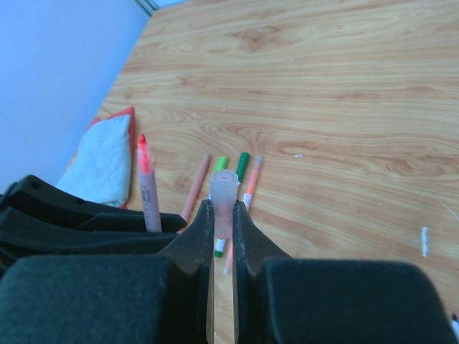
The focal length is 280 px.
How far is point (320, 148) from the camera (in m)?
0.332
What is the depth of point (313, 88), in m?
0.374
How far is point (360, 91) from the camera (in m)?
0.334
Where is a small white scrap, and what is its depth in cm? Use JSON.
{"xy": [424, 233], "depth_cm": 24.4}
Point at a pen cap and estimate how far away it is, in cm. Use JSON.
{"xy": [224, 179], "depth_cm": 12.9}
